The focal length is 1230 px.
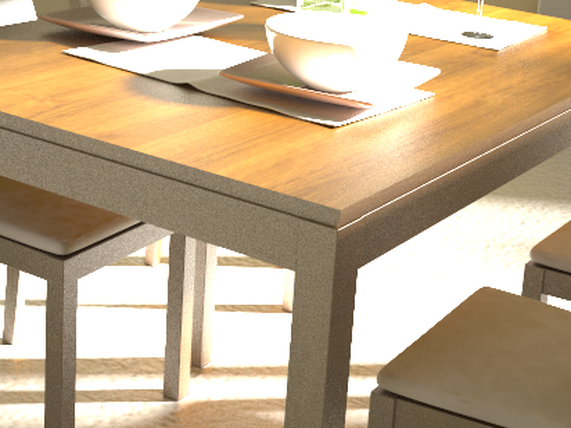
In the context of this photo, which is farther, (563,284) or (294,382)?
(563,284)

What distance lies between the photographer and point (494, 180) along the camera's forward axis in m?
1.91

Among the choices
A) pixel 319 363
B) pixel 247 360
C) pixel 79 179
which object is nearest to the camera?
pixel 319 363

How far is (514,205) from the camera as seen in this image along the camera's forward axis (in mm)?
3893

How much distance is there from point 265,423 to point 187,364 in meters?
0.21

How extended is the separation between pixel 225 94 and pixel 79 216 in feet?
1.57

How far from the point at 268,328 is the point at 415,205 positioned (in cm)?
133

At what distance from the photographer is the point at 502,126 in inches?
74.7

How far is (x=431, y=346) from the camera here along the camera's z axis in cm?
188

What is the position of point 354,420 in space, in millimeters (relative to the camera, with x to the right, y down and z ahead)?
(145, 427, 2609)

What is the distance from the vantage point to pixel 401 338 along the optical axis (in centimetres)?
297

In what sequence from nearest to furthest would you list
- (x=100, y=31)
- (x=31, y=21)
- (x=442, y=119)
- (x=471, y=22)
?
(x=442, y=119), (x=100, y=31), (x=31, y=21), (x=471, y=22)

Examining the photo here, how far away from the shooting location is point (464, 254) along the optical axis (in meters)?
3.49

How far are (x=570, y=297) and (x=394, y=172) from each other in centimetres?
75

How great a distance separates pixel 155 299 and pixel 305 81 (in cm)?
127

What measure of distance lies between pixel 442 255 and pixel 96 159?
1884 millimetres

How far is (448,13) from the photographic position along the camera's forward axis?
271 centimetres

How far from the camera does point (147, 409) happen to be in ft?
8.56

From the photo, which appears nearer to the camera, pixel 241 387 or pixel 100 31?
pixel 100 31

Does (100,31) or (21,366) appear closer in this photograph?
(100,31)

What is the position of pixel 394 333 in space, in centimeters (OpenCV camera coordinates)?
(26, 29, 300)

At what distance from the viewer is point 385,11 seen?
268 centimetres

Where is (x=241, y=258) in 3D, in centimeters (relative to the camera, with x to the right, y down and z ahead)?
(-12, 12, 337)
